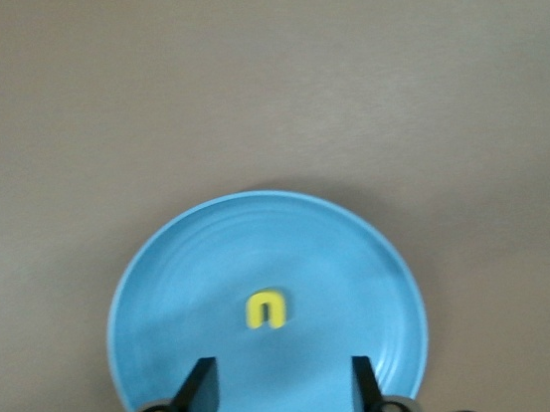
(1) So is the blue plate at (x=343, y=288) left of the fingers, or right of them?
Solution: right
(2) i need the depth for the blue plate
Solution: about 0.255 m
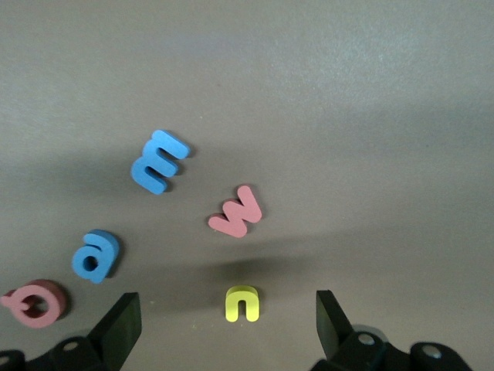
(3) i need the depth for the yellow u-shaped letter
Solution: about 0.206 m
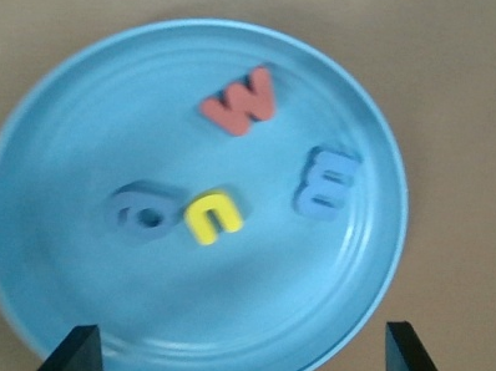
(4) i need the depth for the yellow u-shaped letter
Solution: about 0.239 m
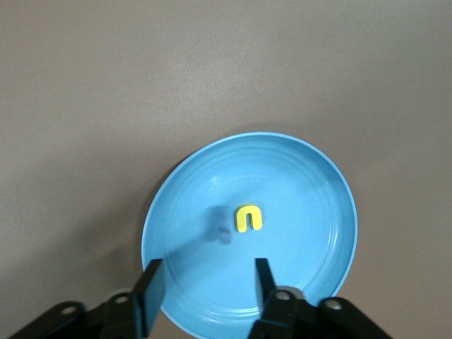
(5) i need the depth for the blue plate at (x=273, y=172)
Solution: about 0.255 m
